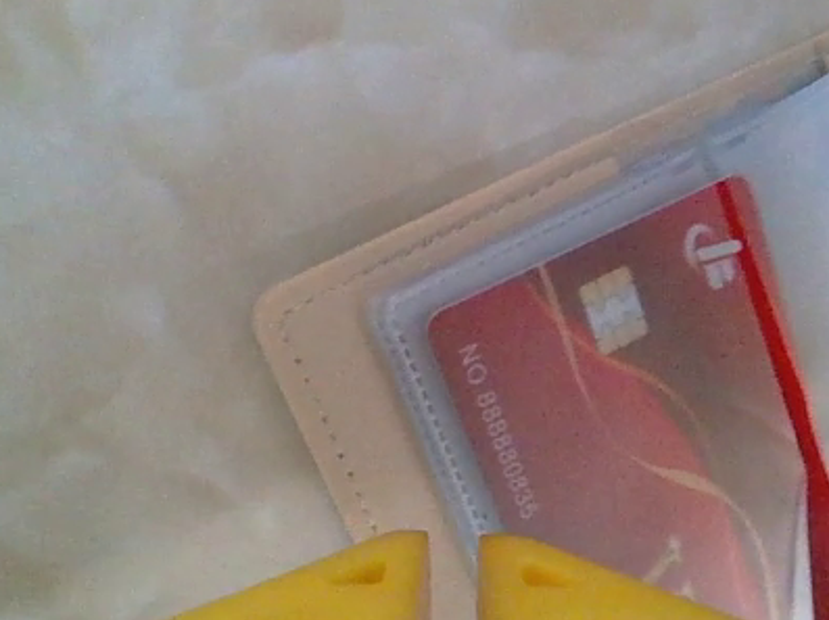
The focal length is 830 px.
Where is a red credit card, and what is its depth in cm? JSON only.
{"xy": [621, 378], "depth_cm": 12.5}
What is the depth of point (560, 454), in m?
0.124
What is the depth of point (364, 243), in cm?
11.5
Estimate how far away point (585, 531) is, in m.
0.126
